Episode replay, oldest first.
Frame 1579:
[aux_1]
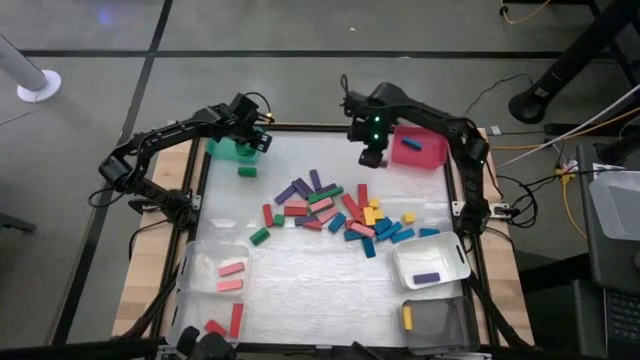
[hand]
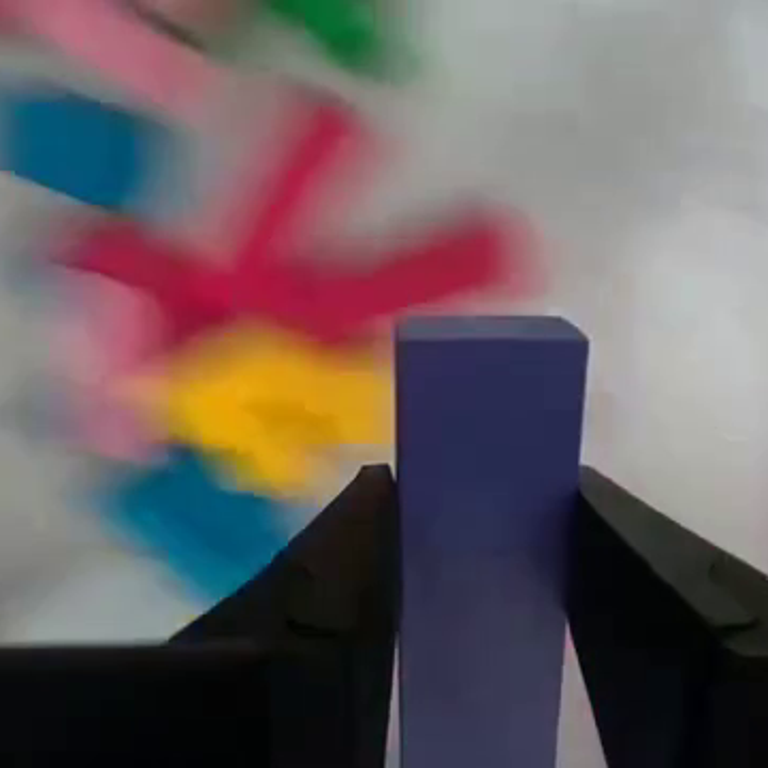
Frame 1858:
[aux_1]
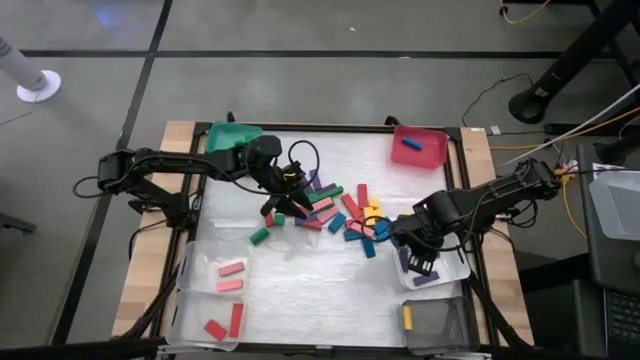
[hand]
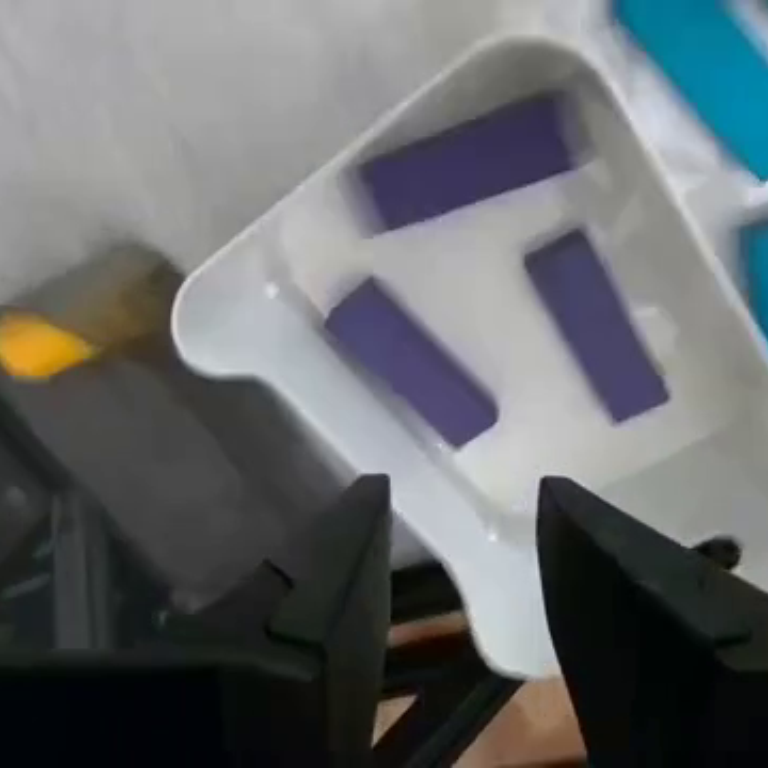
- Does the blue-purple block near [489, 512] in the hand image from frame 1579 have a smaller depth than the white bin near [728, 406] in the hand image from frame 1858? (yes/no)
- yes
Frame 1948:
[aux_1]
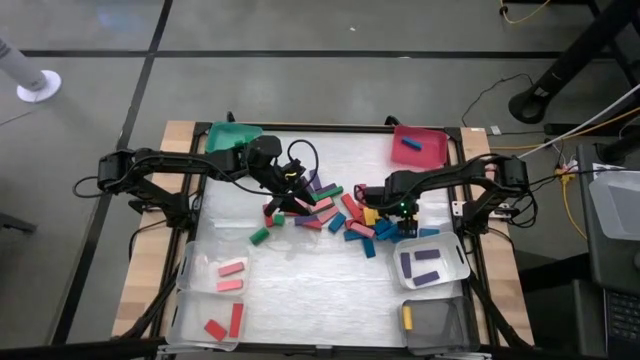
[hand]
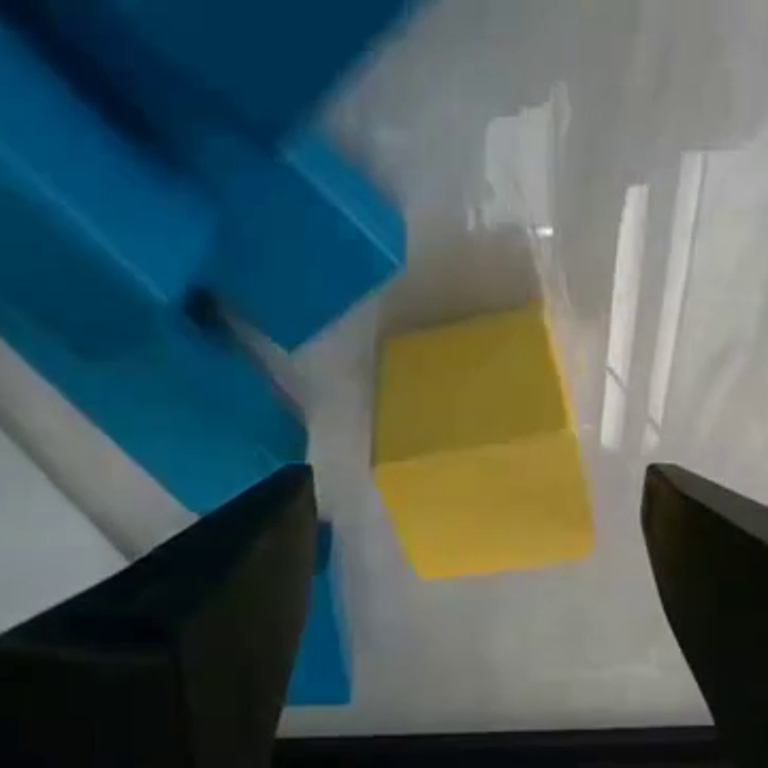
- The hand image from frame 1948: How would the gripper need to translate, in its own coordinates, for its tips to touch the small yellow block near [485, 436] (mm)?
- 1mm right, then 14mm up, then 4mm back
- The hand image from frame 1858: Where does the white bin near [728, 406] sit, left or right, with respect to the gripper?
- right
